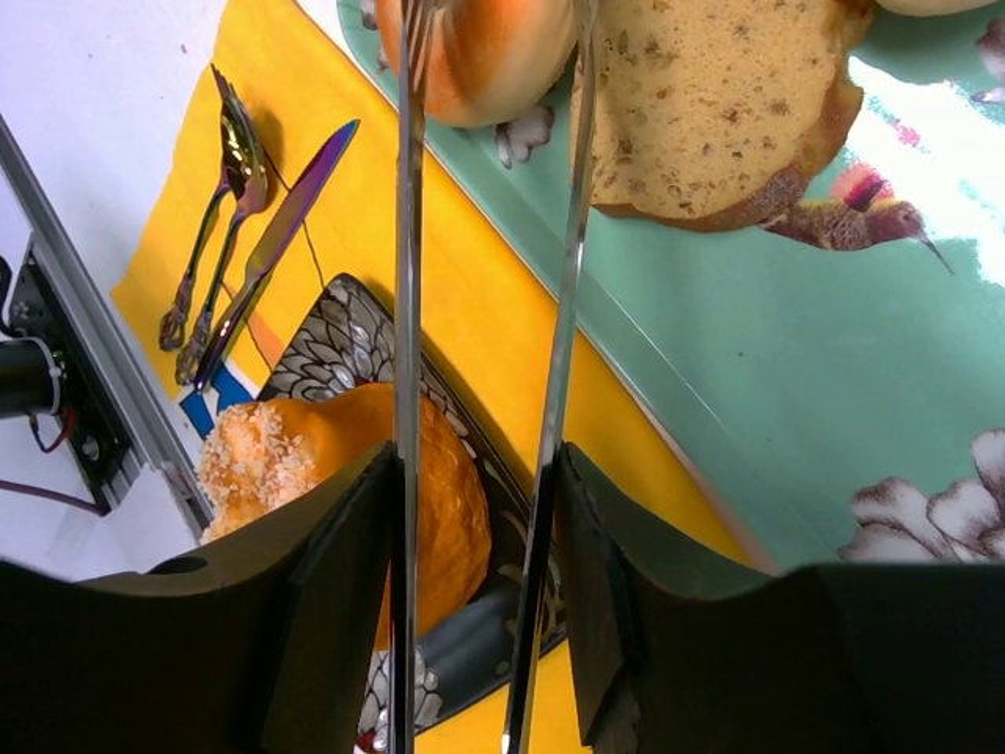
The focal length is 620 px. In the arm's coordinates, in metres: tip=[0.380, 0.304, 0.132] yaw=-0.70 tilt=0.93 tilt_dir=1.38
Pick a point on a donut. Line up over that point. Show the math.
Donut: at (479, 38)
Going straight down, the gripper lands at: (637, 403)
Error right in the picture: about -0.036 m
Error up in the picture: about 0.123 m
Picture right, in the arm's axes = (cos(yaw), sin(yaw)) = (cos(-0.70), sin(-0.70)) = (0.765, -0.644)
Picture up, in the arm's axes = (-sin(yaw), cos(yaw)) = (0.644, 0.765)
Move = error right * picture right + error up * picture up = -0.036 * (0.765, -0.644) + 0.123 * (0.644, 0.765) = (0.052, 0.117) m
Target = tip + move = (0.380, 0.304) + (0.052, 0.117) = (0.432, 0.421) m
Distance to move = sqrt(0.052^2 + 0.117^2) = 0.128 m
Lined up before the move (within 0.02 m)? 0.128 >= 0.02, so no
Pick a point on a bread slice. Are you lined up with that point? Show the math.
Bread slice: at (707, 95)
Going straight down, the gripper lands at: (637, 403)
Error right in the picture: about 0.030 m
Error up in the picture: about 0.102 m
Picture right, in the arm's axes = (cos(yaw), sin(yaw)) = (cos(-0.70), sin(-0.70)) = (0.765, -0.644)
Picture up, in the arm's axes = (-sin(yaw), cos(yaw)) = (0.644, 0.765)
Move = error right * picture right + error up * picture up = 0.030 * (0.765, -0.644) + 0.102 * (0.644, 0.765) = (0.089, 0.059) m
Target = tip + move = (0.380, 0.304) + (0.089, 0.059) = (0.469, 0.363) m
Distance to move = sqrt(0.089^2 + 0.059^2) = 0.107 m
Lined up (within 0.02 m)? 0.107 >= 0.02, so no
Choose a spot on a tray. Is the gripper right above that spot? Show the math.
Tray: at (817, 395)
Going straight down, the gripper lands at: (637, 403)
Error right in the picture: about 0.063 m
Error up in the picture: about 0.009 m
Picture right, in the arm's axes = (cos(yaw), sin(yaw)) = (cos(-0.70), sin(-0.70)) = (0.765, -0.644)
Picture up, in the arm's axes = (-sin(yaw), cos(yaw)) = (0.644, 0.765)
Move = error right * picture right + error up * picture up = 0.063 * (0.765, -0.644) + 0.009 * (0.644, 0.765) = (0.054, -0.034) m
Target = tip + move = (0.380, 0.304) + (0.054, -0.034) = (0.434, 0.270) m
Distance to move = sqrt(0.054^2 + (-0.034)^2) = 0.064 m
Lined up (within 0.02 m)? 0.064 >= 0.02, so no
